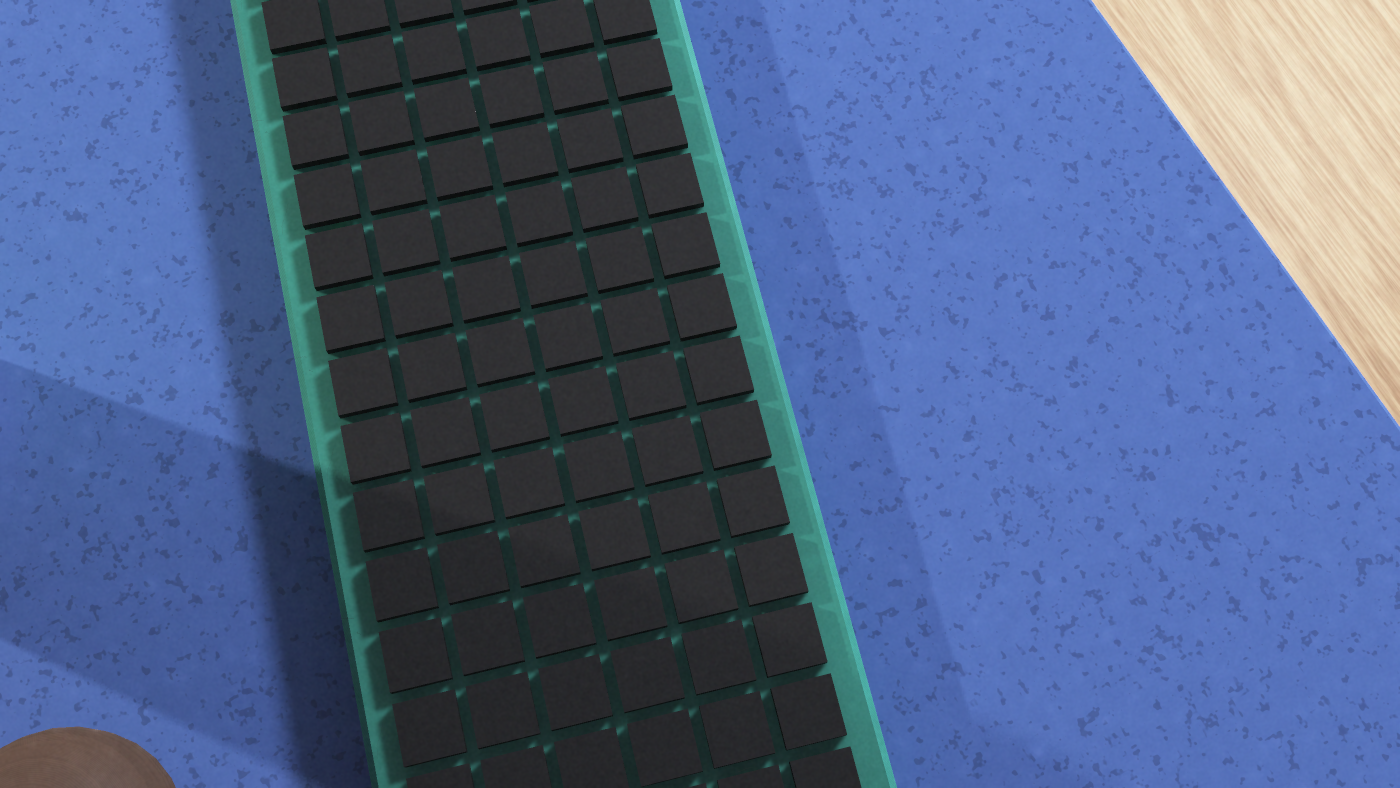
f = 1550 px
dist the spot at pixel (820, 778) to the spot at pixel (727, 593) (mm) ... 52
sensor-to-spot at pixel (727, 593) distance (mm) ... 406
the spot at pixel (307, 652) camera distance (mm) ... 416
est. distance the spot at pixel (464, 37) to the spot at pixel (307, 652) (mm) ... 182
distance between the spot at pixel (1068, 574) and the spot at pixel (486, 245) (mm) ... 185
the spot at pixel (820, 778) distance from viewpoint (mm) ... 392
